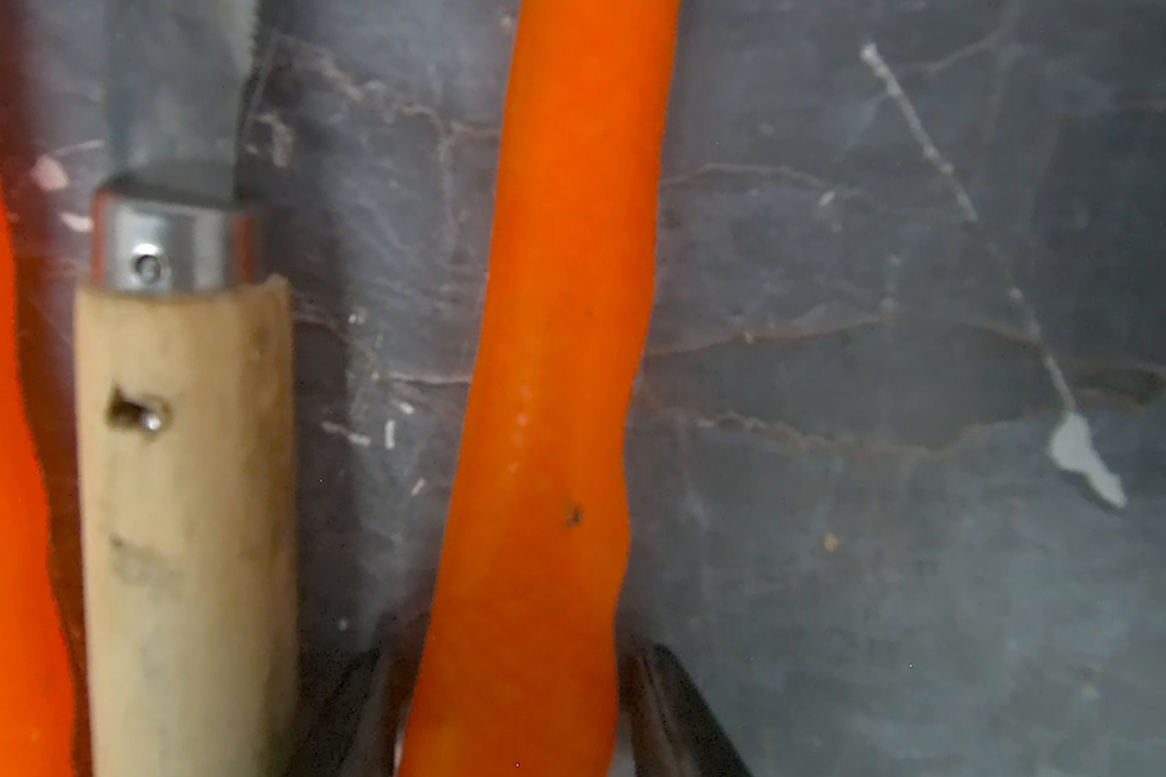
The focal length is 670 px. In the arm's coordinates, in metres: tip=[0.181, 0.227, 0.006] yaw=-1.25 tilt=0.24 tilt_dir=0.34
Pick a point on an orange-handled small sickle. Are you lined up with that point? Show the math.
Orange-handled small sickle: at (511, 718)
Going straight down, the gripper lands at: (522, 686)
Offset right in the image ≈ -0.001 m
Offset up in the image ≈ 0.009 m, ignoring height (the point only appears below the landing spot because of the viewpoint)
Image right, in the arm's axes = (cos(yaw), sin(yaw)) = (cos(-1.25), sin(-1.25)) = (0.315, -0.949)
Image up, in the arm's axes = (-sin(yaw), cos(yaw)) = (0.949, 0.315)
Move = offset right * image right + offset up * image up = -0.001 * (0.315, -0.949) + 0.009 * (0.949, 0.315) = (0.008, 0.004) m
Target = tip + move = (0.181, 0.227) + (0.008, 0.004) = (0.189, 0.231) m
Length of the move = sqrt(0.008^2 + 0.004^2) = 0.009 m
Lined up (within 0.02 m)? 0.009 < 0.02, so yes
